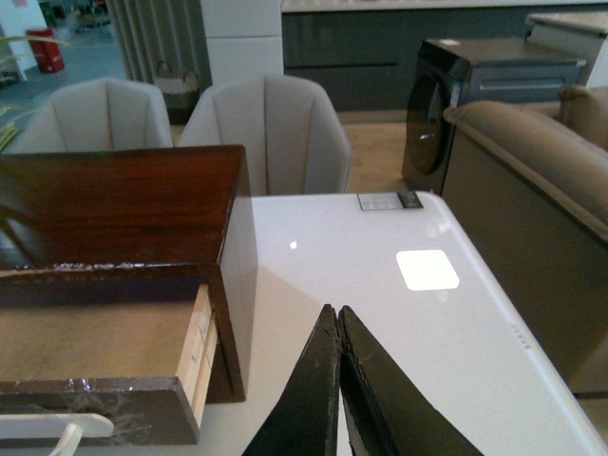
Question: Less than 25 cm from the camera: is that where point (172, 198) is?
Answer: No.

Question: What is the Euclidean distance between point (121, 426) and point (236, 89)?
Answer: About 102 cm, straight-line.

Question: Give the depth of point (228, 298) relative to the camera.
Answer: The depth is 34 cm.

